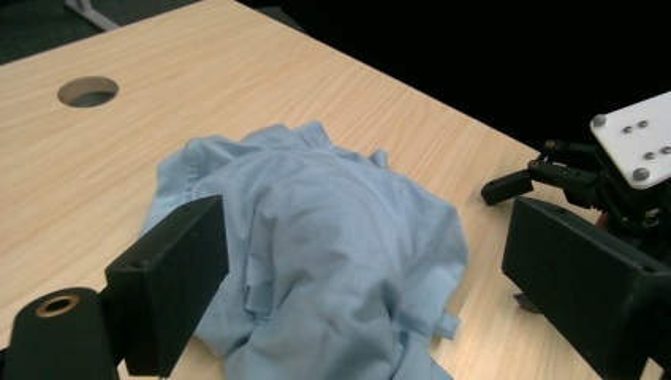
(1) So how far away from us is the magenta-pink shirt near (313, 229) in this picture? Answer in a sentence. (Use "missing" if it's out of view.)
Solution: missing
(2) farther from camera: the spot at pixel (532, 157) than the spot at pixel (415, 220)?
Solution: Yes.
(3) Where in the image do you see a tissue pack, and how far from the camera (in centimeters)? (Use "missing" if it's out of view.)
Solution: missing
